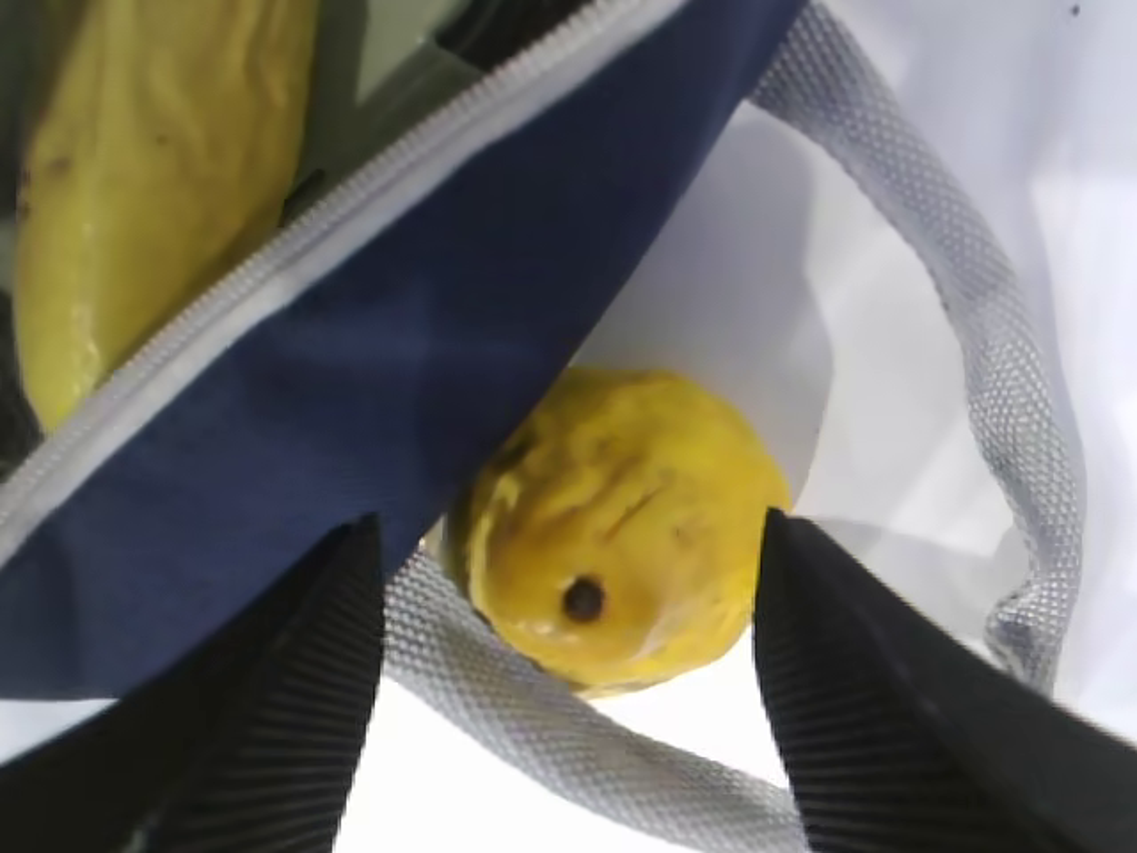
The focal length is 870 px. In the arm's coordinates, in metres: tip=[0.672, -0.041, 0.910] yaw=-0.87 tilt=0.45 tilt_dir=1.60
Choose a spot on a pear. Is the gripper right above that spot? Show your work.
Pear: at (624, 516)
Spot straight below the gripper: (600, 540)
Error right in the picture ≈ 0.002 m
Error up in the picture ≈ 0.002 m
Picture right, in the arm's axes = (cos(yaw), sin(yaw)) = (cos(-0.87), sin(-0.87)) = (0.645, -0.764)
Picture up, in the arm's axes = (-sin(yaw), cos(yaw)) = (0.764, 0.645)
Move = error right × picture right + error up × picture up = 0.002 × (0.645, -0.764) + 0.002 × (0.764, 0.645) = (0.003, 0.000) m
New position = tip + move = (0.672, -0.041) + (0.003, 0.000) = (0.675, -0.041) m
Length of the move = √(0.003² + 0.000²) = 0.003 m
Lined up (within 0.02 m)? 0.003 < 0.02, so yes
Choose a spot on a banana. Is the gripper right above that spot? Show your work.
Banana: at (143, 196)
Spot straight below the gripper: (600, 540)
Error right in the picture ≈ -0.065 m
Error up in the picture ≈ 0.053 m
Picture right, in the arm's axes = (cos(yaw), sin(yaw)) = (cos(-0.87), sin(-0.87)) = (0.645, -0.764)
Picture up, in the arm's axes = (-sin(yaw), cos(yaw)) = (0.764, 0.645)
Move = error right × picture right + error up × picture up = -0.065 × (0.645, -0.764) + 0.053 × (0.764, 0.645) = (-0.001, 0.084) m
New position = tip + move = (0.672, -0.041) + (-0.001, 0.084) = (0.671, 0.043) m
Length of the move = √((-0.001)² + 0.084²) = 0.084 m
Lined up (within 0.02 m)? 0.084 ≥ 0.02, so no
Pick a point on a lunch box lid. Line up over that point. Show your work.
Lunch box lid: at (382, 64)
Spot straight below the gripper: (600, 540)
Error right in the picture ≈ -0.049 m
Error up in the picture ≈ 0.079 m
Picture right, in the arm's axes = (cos(yaw), sin(yaw)) = (cos(-0.87), sin(-0.87)) = (0.645, -0.764)
Picture up, in the arm's axes = (-sin(yaw), cos(yaw)) = (0.764, 0.645)
Move = error right × picture right + error up × picture up = -0.049 × (0.645, -0.764) + 0.079 × (0.764, 0.645) = (0.029, 0.088) m
New position = tip + move = (0.672, -0.041) + (0.029, 0.088) = (0.701, 0.047) m
Length of the move = √(0.029² + 0.088²) = 0.093 m
Lined up to begin with (within 0.02 m)? 0.093 ≥ 0.02, so no
